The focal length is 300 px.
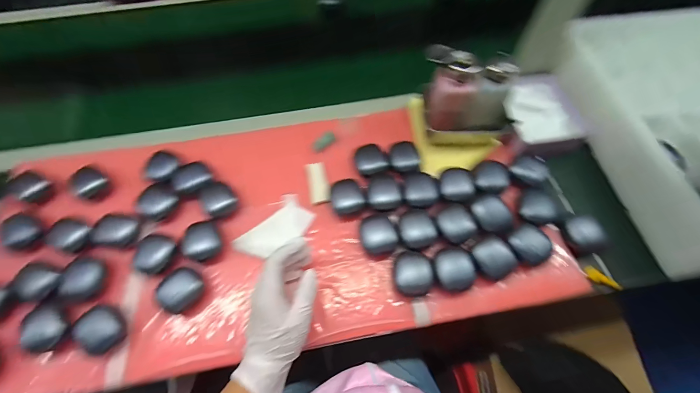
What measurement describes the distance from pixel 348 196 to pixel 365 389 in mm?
237

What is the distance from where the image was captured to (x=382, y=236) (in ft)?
1.324

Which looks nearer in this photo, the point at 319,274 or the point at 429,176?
the point at 319,274

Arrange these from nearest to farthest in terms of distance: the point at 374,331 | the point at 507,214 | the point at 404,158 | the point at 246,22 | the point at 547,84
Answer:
the point at 374,331
the point at 507,214
the point at 404,158
the point at 547,84
the point at 246,22

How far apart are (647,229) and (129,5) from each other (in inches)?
51.66

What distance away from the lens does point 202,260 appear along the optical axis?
1.334ft

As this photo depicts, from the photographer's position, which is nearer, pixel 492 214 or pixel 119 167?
pixel 492 214

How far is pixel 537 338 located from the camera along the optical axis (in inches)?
20.02

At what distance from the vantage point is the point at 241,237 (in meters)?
0.419

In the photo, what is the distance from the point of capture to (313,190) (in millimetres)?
451

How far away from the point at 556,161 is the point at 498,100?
0.170m

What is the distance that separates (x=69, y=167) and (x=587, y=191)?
0.825 meters

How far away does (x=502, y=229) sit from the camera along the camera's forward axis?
15.78 inches

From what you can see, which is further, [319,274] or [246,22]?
[246,22]

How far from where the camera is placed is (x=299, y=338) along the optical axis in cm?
32.4

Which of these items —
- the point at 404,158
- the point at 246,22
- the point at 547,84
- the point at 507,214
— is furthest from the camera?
the point at 246,22

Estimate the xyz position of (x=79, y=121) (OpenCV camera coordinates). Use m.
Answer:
(-1.302, -0.361, 1.451)

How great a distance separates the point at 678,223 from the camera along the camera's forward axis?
0.385m

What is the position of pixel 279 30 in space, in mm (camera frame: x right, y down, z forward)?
(-215, -503, 919)

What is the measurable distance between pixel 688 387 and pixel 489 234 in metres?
0.342

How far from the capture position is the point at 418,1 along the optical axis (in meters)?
0.728

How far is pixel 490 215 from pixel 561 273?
4.64 inches

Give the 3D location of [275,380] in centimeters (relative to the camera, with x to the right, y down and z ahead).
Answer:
(-7.8, 19.2, 31.4)
